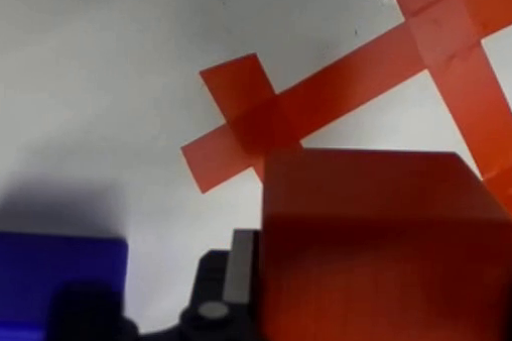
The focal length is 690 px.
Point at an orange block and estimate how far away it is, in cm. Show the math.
Position in the image: (390, 233)
Edge pixels: (262, 283), (510, 293)
Apparent size = √((510 − 262)² + (293 − 283)²) = 248 px
True size ≈ 5.0 cm
Distance from the camera = focal length × true size / apparent size = 690 × 5.0 / 248 = 13.9 cm
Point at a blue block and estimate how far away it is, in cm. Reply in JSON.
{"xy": [19, 268], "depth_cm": 21.9}
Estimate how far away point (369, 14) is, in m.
0.21
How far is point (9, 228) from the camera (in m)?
0.24
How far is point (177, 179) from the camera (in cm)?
23.3
